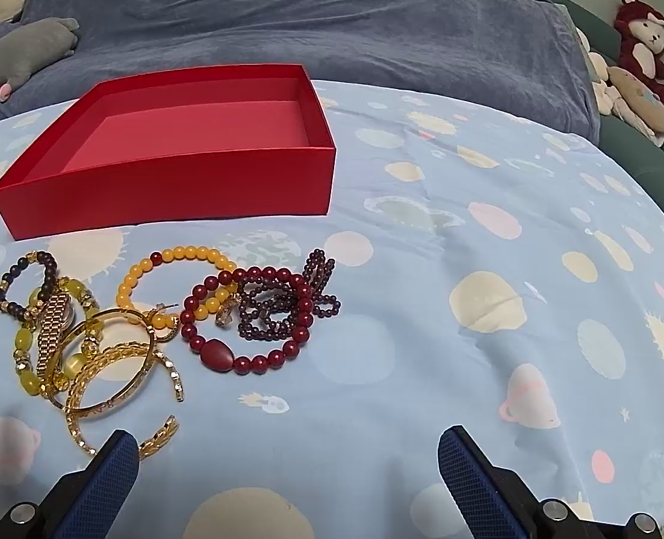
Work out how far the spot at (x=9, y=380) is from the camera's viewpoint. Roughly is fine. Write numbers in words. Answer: Thirteen centimetres
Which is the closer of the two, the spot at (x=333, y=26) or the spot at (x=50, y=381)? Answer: The spot at (x=50, y=381)
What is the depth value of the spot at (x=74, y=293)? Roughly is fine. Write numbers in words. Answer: Eighteen centimetres
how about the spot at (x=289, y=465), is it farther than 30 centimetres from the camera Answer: No
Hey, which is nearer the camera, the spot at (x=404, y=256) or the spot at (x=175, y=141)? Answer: The spot at (x=404, y=256)
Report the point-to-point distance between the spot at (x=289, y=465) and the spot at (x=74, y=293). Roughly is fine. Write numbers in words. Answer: Fifteen centimetres
